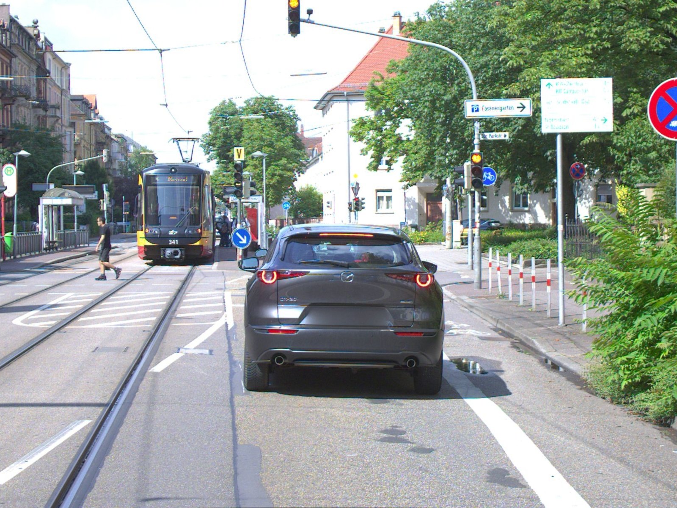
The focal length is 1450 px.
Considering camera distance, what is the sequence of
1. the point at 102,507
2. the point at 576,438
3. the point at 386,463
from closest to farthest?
the point at 102,507 < the point at 386,463 < the point at 576,438

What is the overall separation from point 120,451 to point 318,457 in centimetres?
129

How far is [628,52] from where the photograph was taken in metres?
40.1

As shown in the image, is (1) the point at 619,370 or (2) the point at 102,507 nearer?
(2) the point at 102,507

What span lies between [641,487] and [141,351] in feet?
29.2

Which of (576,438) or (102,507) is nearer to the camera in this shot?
(102,507)

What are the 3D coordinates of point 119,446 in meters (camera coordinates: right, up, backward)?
(-1.48, -1.29, -9.78)

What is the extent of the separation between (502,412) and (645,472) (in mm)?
2815

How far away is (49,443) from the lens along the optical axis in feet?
32.3

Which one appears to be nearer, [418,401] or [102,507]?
[102,507]

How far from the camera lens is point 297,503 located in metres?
7.85

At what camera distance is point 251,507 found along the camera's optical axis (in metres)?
7.74

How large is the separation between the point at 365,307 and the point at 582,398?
2544 mm

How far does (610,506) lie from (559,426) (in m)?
3.28

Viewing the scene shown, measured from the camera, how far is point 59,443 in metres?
9.75

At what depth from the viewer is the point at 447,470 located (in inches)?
361

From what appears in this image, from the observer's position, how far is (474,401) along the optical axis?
507 inches

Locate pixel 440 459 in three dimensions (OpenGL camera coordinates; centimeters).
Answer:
(67, -134, -954)

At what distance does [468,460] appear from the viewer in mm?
9463

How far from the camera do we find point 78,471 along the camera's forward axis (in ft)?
28.6

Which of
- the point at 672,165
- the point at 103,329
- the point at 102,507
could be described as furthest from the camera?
the point at 672,165

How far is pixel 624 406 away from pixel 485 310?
1325 centimetres

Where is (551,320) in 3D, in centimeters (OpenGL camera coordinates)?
(325, -100, -2219)
